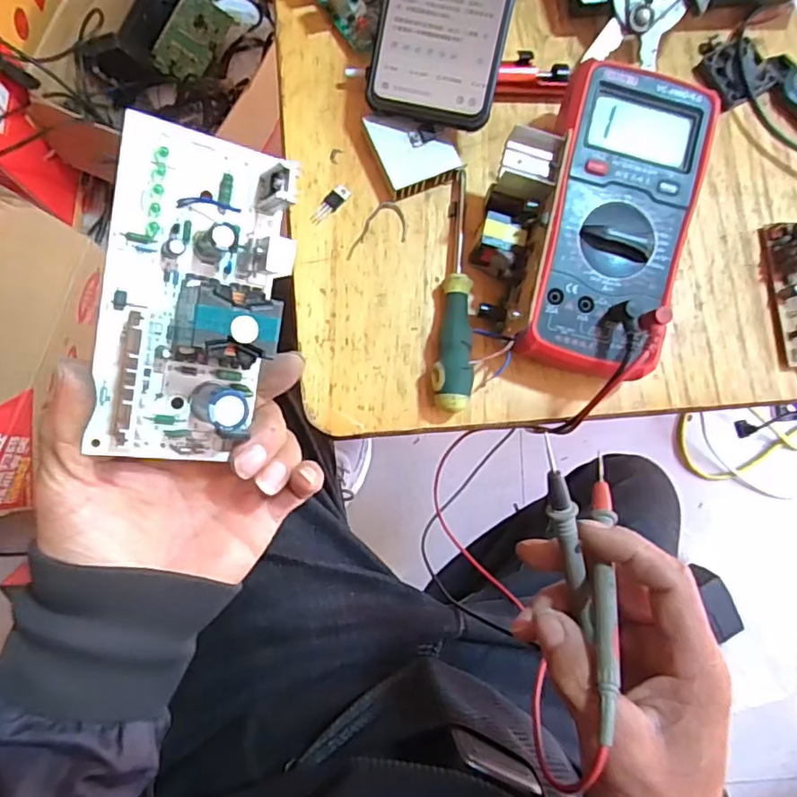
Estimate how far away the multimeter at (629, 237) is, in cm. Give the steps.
Edge pixels: (650, 70), (574, 370)
Physical size parallel to the image plane ≈ 18.9 cm
Size in pixels = √((650 - 574)² + (370 - 70)²) = 309 px
Focal length ≈ 580 px
Distance = focal length × physical size / size in pixels = 580 × 18.9 / 309 = 35.5 cm
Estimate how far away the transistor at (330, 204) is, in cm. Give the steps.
Edge pixels: (346, 188), (312, 222)
Physical size parallel to the image plane ≈ 3.1 cm
Size in pixels = √((346 - 312)² + (222 - 188)²) = 48 px
Distance = focal length × physical size / size in pixels = 580 × 3.1 / 48 = 37.5 cm
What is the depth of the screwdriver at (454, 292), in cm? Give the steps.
Edge pixels: (456, 172), (456, 412)
Physical size parallel to the image plane ≈ 14.9 cm
Size in pixels = 412 - 172 = 240 px
Distance = focal length × physical size / size in pixels = 580 × 14.9 / 240 = 36.0 cm
